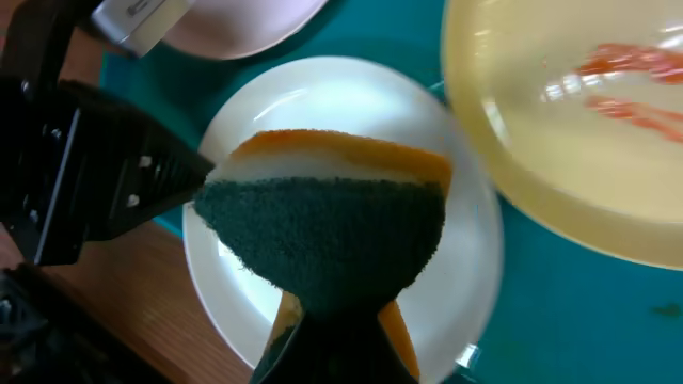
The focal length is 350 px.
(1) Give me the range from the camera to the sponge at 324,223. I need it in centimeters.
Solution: 6.5 centimeters
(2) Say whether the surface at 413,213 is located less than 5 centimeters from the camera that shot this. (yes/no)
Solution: no
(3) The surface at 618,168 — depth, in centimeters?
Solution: 14.9 centimeters
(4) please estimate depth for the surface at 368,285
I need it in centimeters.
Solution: 7.0 centimeters
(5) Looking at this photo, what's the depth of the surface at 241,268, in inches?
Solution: 9.2 inches
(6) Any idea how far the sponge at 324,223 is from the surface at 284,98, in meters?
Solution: 0.149 meters
